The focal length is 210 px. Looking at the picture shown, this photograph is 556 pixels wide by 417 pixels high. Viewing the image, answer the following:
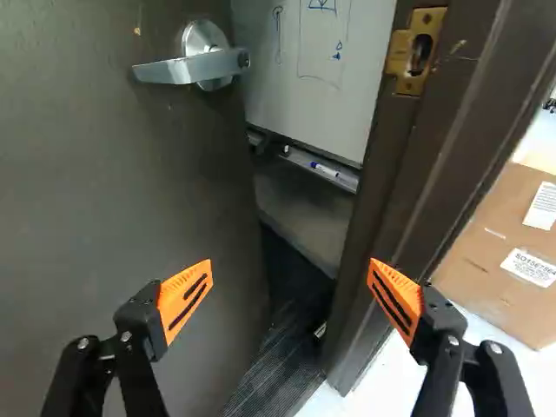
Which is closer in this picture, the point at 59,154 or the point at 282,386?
the point at 59,154

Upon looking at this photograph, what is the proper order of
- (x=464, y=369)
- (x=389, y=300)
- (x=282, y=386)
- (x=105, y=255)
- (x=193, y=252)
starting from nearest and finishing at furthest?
1. (x=464, y=369)
2. (x=389, y=300)
3. (x=105, y=255)
4. (x=193, y=252)
5. (x=282, y=386)

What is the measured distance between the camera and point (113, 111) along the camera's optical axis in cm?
22.3

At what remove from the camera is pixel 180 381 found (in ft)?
1.569

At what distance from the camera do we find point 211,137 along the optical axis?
349mm

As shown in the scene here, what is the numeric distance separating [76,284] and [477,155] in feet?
1.497

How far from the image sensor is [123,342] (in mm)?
98

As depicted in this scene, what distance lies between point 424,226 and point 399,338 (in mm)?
928

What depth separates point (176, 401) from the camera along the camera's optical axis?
0.488m

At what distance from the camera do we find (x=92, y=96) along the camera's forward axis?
8.03 inches

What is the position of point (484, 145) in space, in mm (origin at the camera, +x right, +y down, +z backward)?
(186, -67, -188)

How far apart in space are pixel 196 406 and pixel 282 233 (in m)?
0.940

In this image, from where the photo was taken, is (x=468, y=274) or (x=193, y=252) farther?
(x=468, y=274)

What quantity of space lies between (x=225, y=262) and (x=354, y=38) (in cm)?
63.7

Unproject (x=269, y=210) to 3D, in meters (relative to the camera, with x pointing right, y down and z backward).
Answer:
(-0.115, -0.046, -1.483)

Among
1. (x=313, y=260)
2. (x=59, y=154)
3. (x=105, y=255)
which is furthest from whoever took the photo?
(x=313, y=260)

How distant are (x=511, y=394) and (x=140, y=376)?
153 millimetres

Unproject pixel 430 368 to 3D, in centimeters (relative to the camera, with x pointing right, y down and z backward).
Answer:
(6.5, 6.8, -9.0)

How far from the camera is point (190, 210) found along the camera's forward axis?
1.167 feet

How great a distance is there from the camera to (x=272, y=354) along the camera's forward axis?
897mm

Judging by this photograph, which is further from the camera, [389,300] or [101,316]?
[101,316]

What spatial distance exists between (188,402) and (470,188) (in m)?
0.755

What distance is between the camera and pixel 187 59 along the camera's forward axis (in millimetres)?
216
